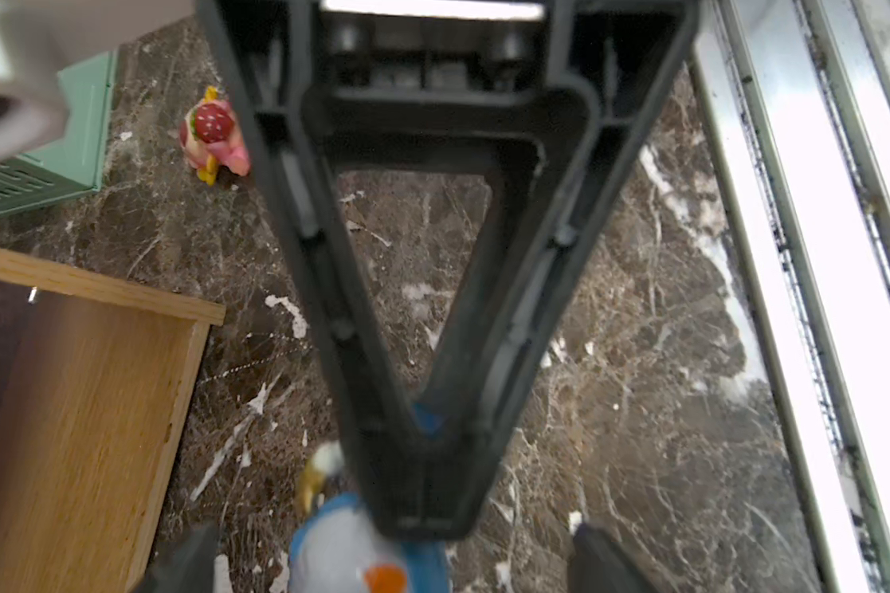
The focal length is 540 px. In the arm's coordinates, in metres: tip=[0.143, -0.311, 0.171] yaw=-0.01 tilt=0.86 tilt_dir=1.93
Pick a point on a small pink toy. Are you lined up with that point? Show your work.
Small pink toy: pixel (208, 133)
Going straight down, the gripper lands at: (390, 556)
Error right in the image: about -0.158 m
Error up in the image: about 0.174 m
Image right, in the arm's axes = (cos(yaw), sin(yaw)) = (cos(-0.01), sin(-0.01)) = (1.000, -0.010)
Image up, in the arm's axes = (-sin(yaw), cos(yaw)) = (0.010, 1.000)
Move = error right * image right + error up * image up = -0.158 * (1.000, -0.010) + 0.174 * (0.010, 1.000) = (-0.156, 0.176) m
Goal = tip + move = (0.143, -0.311) + (-0.156, 0.176) = (-0.013, -0.135) m
Distance to move = sqrt((-0.156)^2 + 0.176^2) = 0.235 m
Lined up (within 0.02 m)? 0.235 >= 0.02, so no
